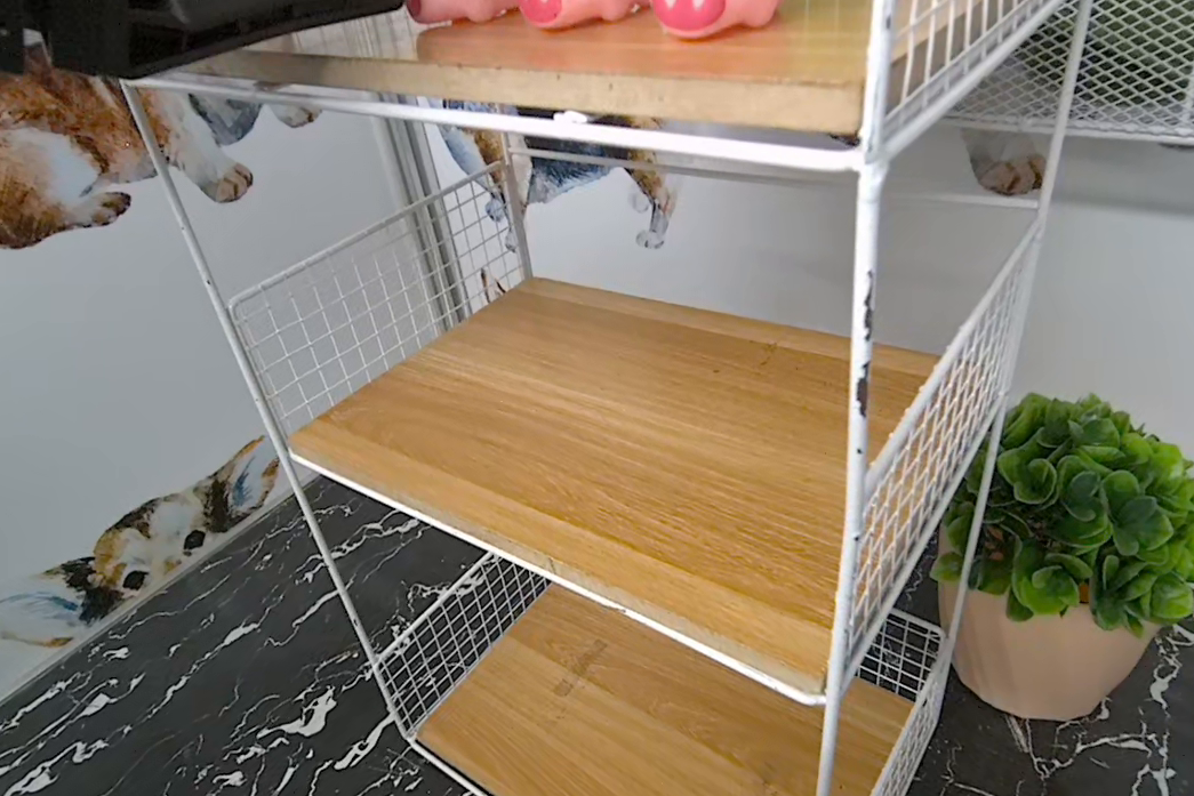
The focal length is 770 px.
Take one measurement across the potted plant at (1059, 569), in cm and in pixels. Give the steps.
True size ≈ 18.0 cm
Edge pixels: (976, 692), (1151, 436)
Size in pixels = √((1151 − 976)² + (692 − 436)²) = 310 px
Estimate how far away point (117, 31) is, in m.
0.161
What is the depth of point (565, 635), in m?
0.581
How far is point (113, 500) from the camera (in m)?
0.712
